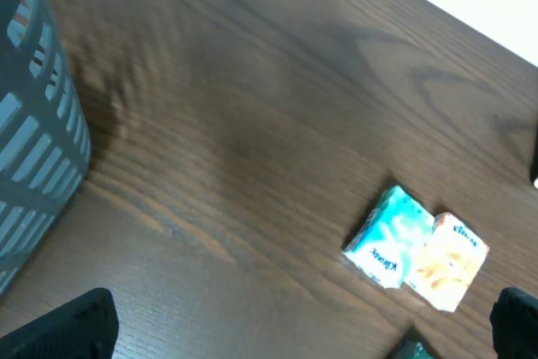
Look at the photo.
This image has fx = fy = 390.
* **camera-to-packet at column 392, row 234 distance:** 13.0 inches
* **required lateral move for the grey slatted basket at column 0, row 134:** left
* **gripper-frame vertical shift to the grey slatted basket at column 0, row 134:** 0.7 inches up
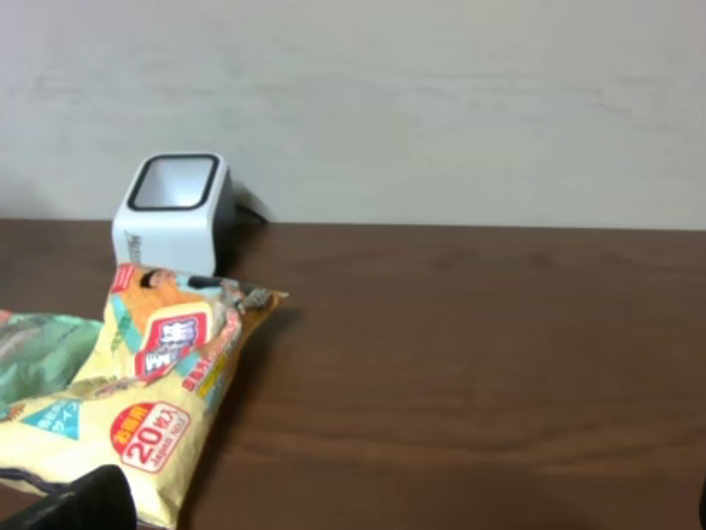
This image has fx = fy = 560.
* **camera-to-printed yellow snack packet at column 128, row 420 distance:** 11.4 inches
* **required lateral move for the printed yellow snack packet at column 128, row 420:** left
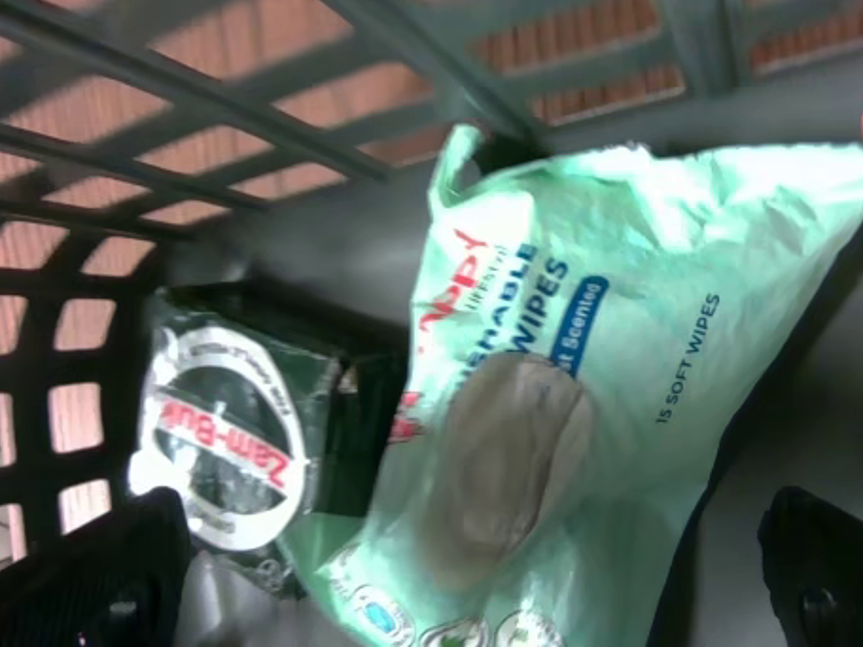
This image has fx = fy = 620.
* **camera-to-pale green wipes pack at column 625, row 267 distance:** 4.1 inches
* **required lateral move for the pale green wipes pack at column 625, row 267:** right
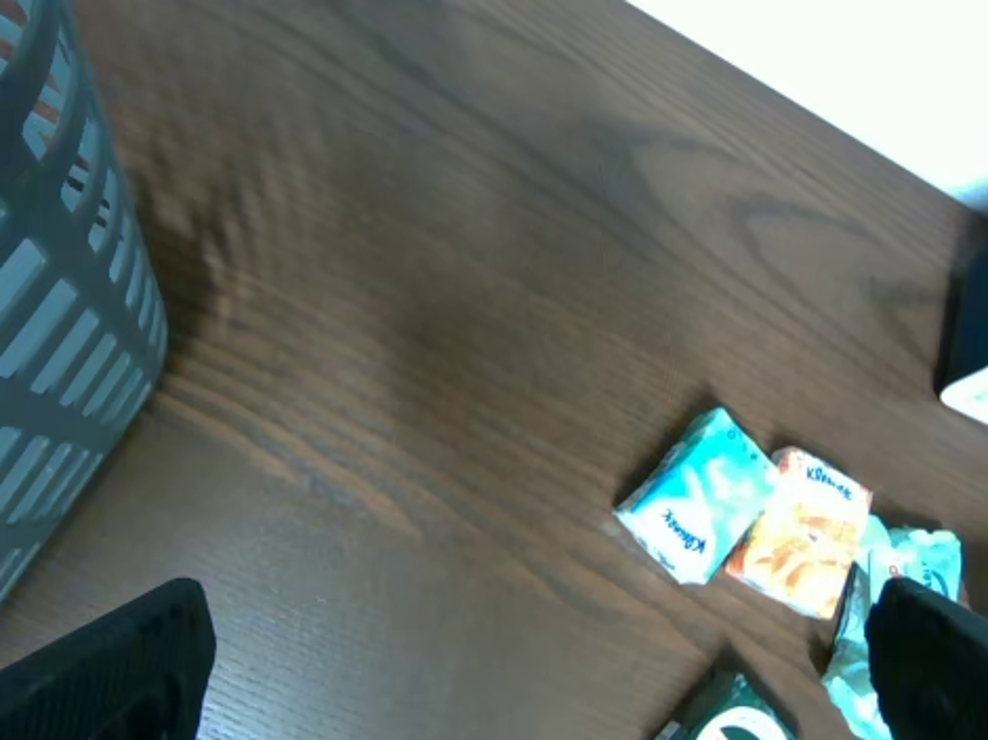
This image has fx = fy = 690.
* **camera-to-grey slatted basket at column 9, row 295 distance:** 6.1 inches
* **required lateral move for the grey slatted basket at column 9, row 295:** left
